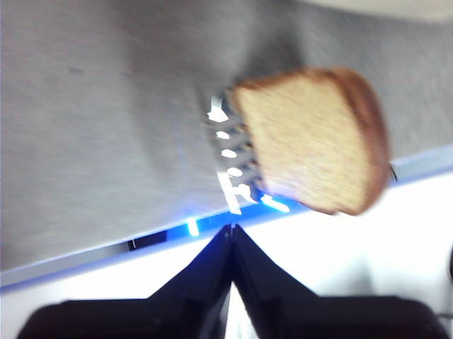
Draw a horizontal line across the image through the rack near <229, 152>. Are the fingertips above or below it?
Below.
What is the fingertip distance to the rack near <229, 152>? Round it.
18cm.
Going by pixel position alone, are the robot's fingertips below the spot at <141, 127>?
Yes.
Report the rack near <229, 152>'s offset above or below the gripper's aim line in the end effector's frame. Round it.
Down 2cm.
